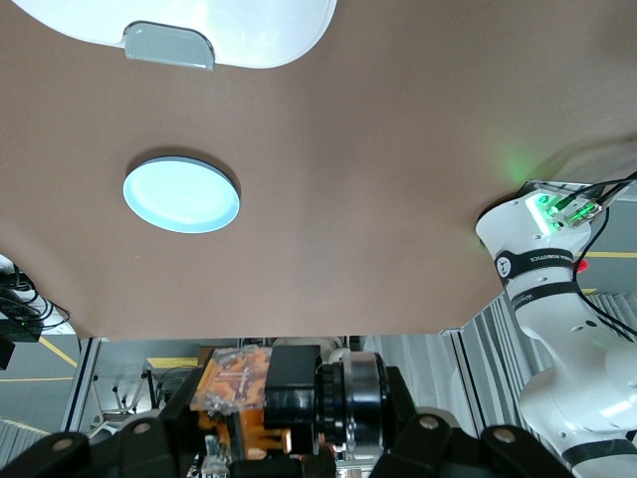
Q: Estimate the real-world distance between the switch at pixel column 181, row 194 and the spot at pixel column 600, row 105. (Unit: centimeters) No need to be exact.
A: 66
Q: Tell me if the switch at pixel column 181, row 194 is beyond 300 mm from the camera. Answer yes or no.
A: yes
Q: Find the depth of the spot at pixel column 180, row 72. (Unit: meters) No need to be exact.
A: 0.47
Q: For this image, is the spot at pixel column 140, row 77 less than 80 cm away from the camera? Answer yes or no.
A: yes
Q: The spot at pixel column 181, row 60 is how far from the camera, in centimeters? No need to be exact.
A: 31
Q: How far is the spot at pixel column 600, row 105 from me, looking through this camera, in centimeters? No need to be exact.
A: 55
